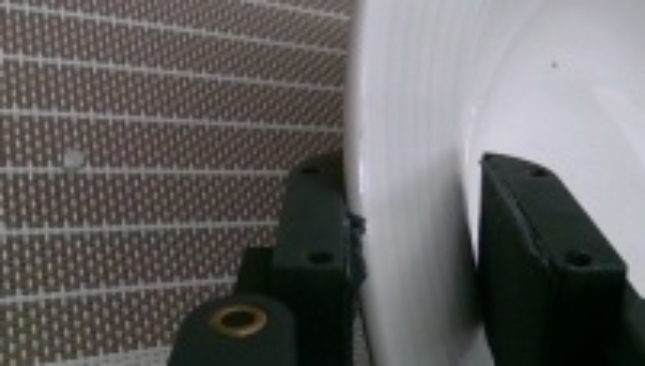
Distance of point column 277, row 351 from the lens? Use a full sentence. The camera sees point column 277, row 351 at a depth of 6.8cm.
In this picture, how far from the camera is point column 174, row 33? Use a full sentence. The distance from the camera to point column 174, row 33 is 17.2cm.
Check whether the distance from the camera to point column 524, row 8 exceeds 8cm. Yes.
